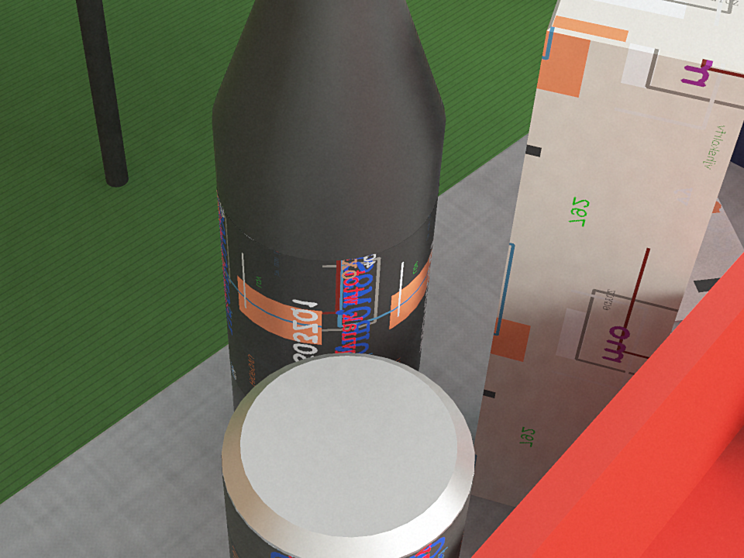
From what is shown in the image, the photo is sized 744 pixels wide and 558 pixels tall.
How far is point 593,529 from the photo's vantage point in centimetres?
30.0

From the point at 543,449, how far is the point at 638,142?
0.413 feet

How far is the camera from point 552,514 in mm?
265

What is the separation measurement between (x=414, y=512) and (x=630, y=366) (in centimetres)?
11.2

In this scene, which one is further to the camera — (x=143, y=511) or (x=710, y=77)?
(x=143, y=511)

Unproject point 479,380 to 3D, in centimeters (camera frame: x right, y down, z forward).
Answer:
(3.8, 3.6, 43.9)

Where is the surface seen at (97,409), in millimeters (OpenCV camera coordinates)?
(-291, 138, 1324)

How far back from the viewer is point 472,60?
5.702ft

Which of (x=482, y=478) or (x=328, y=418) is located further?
(x=482, y=478)

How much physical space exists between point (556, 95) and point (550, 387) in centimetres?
10.4

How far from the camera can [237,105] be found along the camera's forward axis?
30.2 cm

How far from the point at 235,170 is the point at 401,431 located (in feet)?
0.280

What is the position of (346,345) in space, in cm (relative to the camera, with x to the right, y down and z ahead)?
(-0.7, 1.8, 34.5)

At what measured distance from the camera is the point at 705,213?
0.292m

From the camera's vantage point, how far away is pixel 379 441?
0.850 ft

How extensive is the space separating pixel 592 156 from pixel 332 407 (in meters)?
0.085

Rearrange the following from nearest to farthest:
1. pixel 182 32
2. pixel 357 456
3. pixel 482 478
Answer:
pixel 357 456
pixel 482 478
pixel 182 32

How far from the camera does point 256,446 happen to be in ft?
0.844

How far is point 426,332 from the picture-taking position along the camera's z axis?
0.452 metres

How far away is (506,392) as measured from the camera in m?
0.363

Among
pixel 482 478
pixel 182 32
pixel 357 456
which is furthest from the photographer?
pixel 182 32
